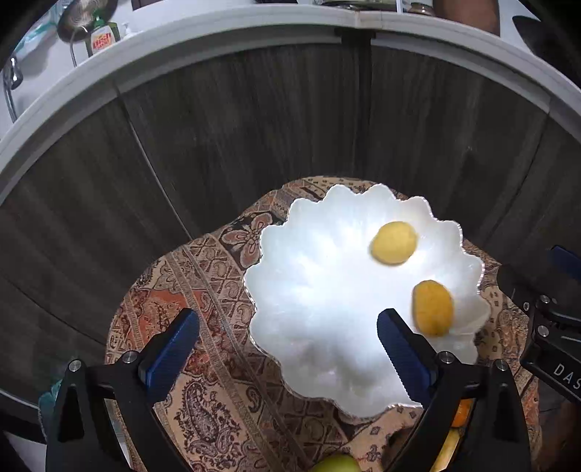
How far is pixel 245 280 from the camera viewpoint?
225 mm

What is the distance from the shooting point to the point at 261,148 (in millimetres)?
389

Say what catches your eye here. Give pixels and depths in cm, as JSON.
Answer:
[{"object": "paisley cloth", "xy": [202, 383], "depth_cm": 21.0}]

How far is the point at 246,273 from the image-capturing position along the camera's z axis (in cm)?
22.9

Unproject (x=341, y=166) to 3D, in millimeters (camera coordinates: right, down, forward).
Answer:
(131, -178, 550)

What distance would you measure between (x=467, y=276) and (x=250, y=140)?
0.392 m

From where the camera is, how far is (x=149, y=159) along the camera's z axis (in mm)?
278

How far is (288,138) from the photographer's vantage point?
1.340ft

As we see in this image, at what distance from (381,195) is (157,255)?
0.410 m

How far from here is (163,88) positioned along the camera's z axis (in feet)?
0.740

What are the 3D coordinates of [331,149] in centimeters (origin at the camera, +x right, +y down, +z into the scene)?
(9.6, -20.1, 49.2)

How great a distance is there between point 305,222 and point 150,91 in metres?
0.289

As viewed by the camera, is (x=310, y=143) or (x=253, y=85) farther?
(x=310, y=143)

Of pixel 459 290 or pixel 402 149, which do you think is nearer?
pixel 459 290

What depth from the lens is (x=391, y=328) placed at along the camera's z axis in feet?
0.294

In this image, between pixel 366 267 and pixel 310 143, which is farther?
pixel 310 143

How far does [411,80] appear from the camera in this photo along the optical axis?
0.957 ft

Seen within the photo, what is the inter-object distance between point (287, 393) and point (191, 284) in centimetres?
20.0
